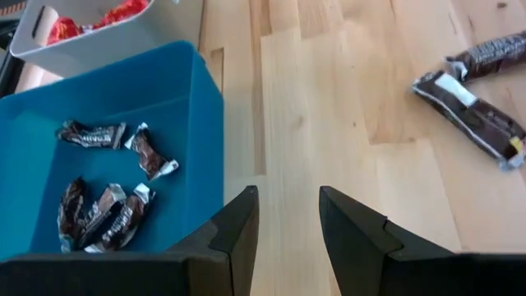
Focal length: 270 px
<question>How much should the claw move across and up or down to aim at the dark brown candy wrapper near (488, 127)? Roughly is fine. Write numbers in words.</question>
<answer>right by one hundred forty-three millimetres; up by nine millimetres</answer>
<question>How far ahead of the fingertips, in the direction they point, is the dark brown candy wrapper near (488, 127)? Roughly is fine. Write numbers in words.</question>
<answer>eighty millimetres</answer>
